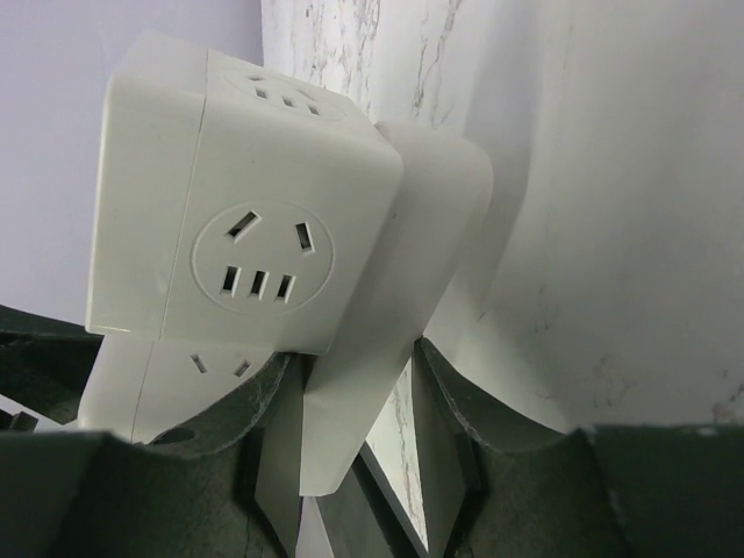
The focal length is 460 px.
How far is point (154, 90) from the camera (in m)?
0.08
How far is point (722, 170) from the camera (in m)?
0.08
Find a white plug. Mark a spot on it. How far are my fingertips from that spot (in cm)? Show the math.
Where the fingertips would meet: at (364, 343), depth ≈ 14.9 cm
White plug: at (249, 185), depth ≈ 9.0 cm
Ahead = object depth - fingertip depth = 9.0 - 14.9 = -5.9 cm
Right of the fingertips ≈ -2.2 cm
Down from the fingertips ≈ -4.0 cm
Straight-line distance = √(ahead² + right² + down²) = √((-5.9)² + (-2.2)² + (-4.0)²) = 7.5 cm
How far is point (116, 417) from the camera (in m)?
0.13
